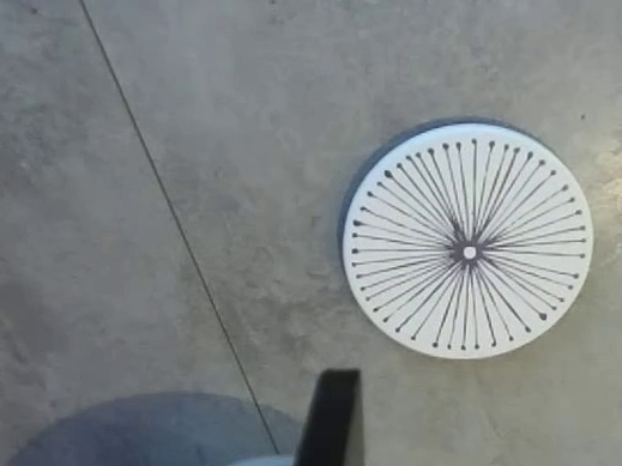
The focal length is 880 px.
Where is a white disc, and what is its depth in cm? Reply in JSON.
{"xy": [466, 238], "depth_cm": 36.6}
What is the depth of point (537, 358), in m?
0.399
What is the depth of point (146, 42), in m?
0.326
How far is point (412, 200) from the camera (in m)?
0.356
